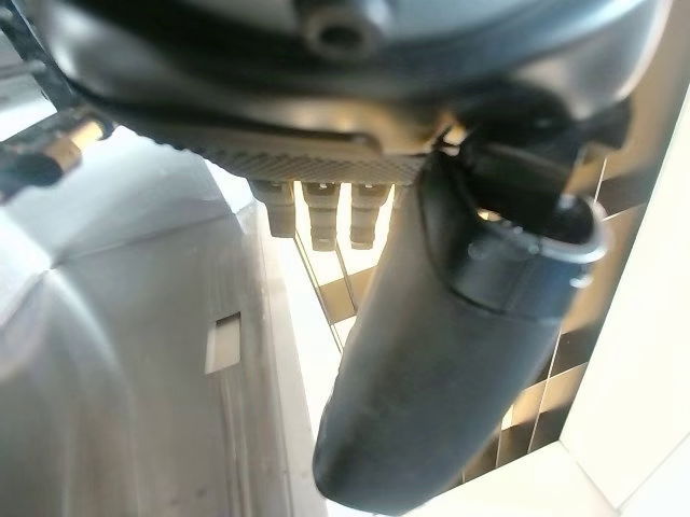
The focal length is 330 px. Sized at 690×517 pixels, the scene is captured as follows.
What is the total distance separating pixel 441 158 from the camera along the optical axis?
51mm

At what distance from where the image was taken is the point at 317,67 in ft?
0.15

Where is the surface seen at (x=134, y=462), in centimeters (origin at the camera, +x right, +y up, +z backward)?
(-11.5, -9.6, -16.9)

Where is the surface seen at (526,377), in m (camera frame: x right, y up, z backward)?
(0.031, -0.019, -0.062)

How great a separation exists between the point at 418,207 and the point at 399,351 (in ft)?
0.09

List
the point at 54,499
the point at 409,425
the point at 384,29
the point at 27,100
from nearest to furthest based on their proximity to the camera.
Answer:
the point at 384,29
the point at 409,425
the point at 54,499
the point at 27,100

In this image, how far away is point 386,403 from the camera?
67 millimetres

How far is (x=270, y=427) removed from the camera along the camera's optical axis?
0.17 meters

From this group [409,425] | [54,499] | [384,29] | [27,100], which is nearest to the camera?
[384,29]

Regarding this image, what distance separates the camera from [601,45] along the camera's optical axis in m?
0.05

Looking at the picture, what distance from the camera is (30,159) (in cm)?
14.6

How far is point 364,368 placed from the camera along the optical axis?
0.07 meters

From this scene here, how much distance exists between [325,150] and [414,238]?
0.077ft

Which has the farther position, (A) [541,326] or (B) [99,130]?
(B) [99,130]

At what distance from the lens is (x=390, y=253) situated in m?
0.06

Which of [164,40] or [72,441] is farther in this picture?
[72,441]

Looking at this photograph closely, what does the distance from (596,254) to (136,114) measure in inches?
3.02

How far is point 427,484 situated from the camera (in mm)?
76

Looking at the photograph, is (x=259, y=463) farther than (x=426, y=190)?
Yes

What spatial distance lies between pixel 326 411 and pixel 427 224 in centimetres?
6.1

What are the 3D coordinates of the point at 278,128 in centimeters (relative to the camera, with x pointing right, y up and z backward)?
(-1.3, 2.4, -5.4)

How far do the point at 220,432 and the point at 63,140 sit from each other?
160 millimetres

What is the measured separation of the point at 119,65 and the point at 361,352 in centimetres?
6.2
